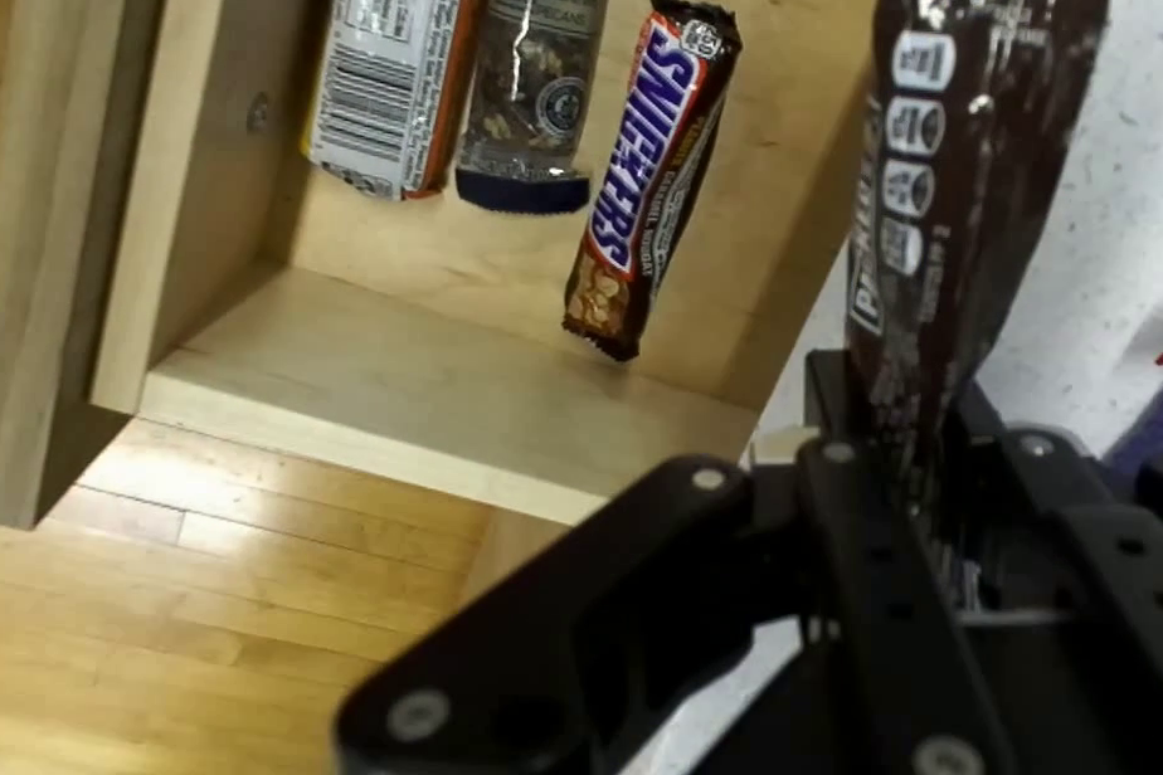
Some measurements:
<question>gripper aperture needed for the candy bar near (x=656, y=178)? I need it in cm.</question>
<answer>Around 3.2 centimetres across.</answer>
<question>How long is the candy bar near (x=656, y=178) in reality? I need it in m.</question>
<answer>It's 0.123 metres long.</answer>
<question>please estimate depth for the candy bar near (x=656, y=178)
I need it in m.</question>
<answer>The depth is 0.294 metres.</answer>
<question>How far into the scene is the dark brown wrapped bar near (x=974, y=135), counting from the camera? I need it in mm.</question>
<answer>That's 113 millimetres.</answer>
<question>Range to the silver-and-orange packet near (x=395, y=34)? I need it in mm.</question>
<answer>It's about 276 millimetres away.</answer>
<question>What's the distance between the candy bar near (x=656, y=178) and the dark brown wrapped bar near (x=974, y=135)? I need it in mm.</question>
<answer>The distance is about 189 millimetres.</answer>
